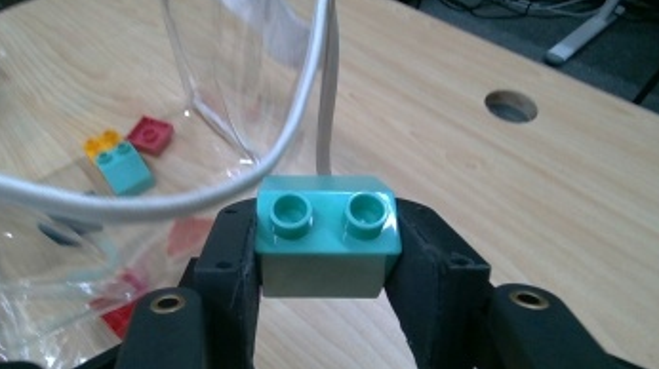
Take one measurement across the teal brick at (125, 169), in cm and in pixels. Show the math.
Physical span ≈ 3.3 cm
Opposite edges: (107, 182), (142, 159)
Span in the image = √((142 - 107)² + (182 - 159)²) = 42 px
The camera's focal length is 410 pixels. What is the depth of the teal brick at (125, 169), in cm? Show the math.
Distance = focal length · physical span / span in the image = 410 · 3.3 / 42 = 32.2 cm
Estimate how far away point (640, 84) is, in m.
1.443
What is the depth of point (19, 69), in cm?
45.0
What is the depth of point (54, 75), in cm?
44.3
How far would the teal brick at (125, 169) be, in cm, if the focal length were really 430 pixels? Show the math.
Distance = focal length · physical span / span in the image = 430 · 3.3 / 42 = 33.8 cm
